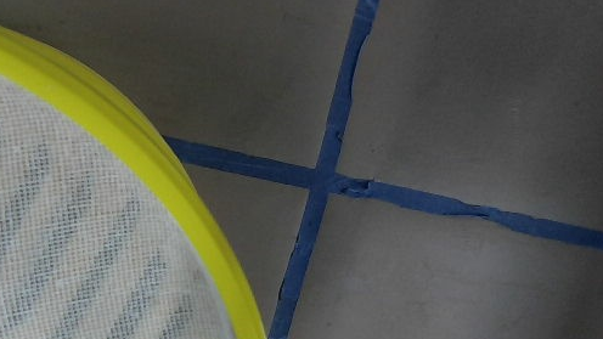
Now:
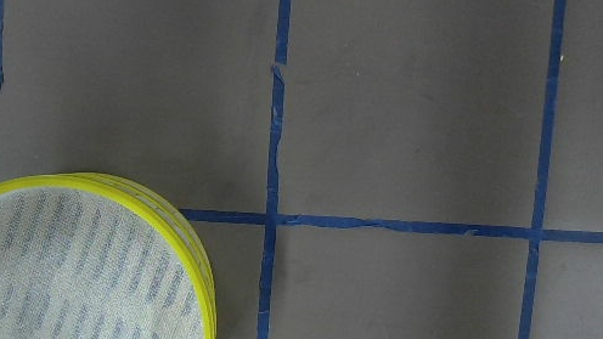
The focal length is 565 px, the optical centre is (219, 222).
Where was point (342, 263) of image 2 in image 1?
[419, 272]
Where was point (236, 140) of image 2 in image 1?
[289, 20]
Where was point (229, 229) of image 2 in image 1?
[244, 188]
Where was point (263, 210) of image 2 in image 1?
[311, 163]
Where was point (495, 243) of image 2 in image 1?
out of view
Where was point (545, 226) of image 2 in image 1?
out of view
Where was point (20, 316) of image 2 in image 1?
out of view
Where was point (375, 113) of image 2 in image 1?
[533, 21]
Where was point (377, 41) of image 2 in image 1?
out of view
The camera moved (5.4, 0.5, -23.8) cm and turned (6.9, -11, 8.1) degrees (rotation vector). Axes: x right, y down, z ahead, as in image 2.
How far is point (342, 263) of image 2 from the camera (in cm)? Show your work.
Same point in image 1: (419, 272)
Lens distortion: small
Without the rotation = (419, 272) rotated by (-6.9, 11, -8.1) degrees = (567, 309)
Parallax in x = 567 - 342 = 225 px
Pixels from centre = 567 - 219 = 348 px
Depth = (focal length * move right - pixels from centre * move ahead) / parallax = (565 * 5.4 - 348 * (-23.8)) / 225 = (3051 - (-8282.4)) / 225 = 11333.4 / 225 = 50.4 cm
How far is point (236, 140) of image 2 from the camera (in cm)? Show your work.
Same point in image 1: (289, 20)
Lens distortion: small
Without the rotation = (289, 20) rotated by (-6.9, 11, -8.1) degrees = (373, 72)
Parallax in x = 373 - 236 = 137 px
Pixels from centre = 373 - 219 = 154 px
Depth = (focal length * move right - pixels from centre * move ahead) / parallax = (565 * 5.4 - 154 * (-23.8)) / 137 = (3051 - (-3665.2)) / 137 = 6716.2 / 137 = 49.0 cm
